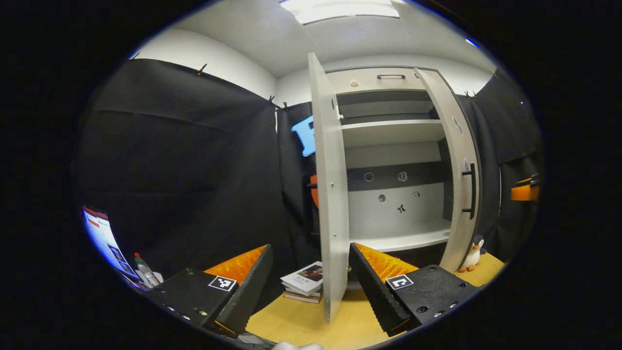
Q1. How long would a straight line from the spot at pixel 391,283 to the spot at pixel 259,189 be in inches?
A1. 37.9 in.

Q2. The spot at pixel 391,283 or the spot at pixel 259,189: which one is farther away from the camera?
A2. The spot at pixel 259,189.

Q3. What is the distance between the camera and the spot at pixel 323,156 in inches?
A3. 8.2 in.

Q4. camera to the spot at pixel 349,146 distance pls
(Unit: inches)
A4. 26.1 in.

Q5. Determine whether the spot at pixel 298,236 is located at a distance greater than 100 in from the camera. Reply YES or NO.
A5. NO.

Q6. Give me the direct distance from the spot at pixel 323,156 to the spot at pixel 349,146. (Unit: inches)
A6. 19.4 in.

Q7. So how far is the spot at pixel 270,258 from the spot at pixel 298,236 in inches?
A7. 43.2 in.

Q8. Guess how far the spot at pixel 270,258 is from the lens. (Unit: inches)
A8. 5.6 in.

